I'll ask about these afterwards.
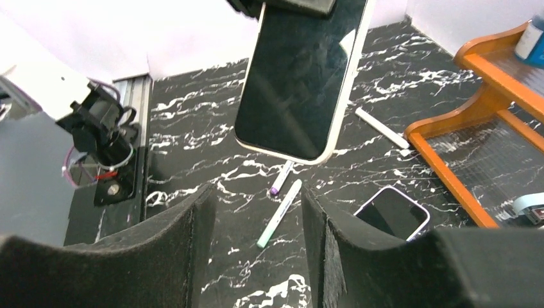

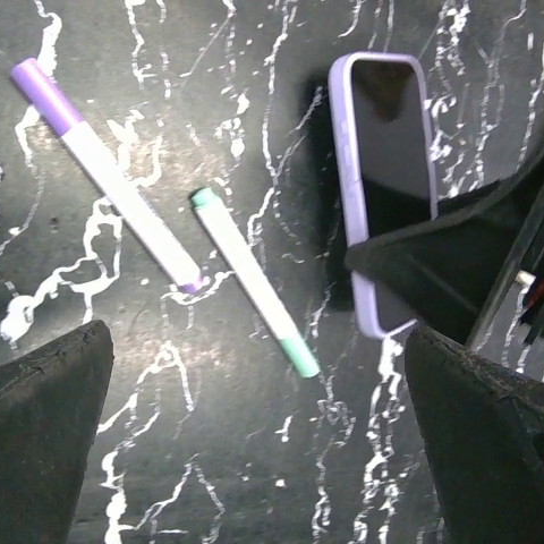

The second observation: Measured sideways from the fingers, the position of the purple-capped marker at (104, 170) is 6.8 centimeters left.
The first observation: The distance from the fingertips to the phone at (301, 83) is 7.7 centimeters.
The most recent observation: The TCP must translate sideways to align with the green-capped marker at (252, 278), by 0.4 centimeters left.
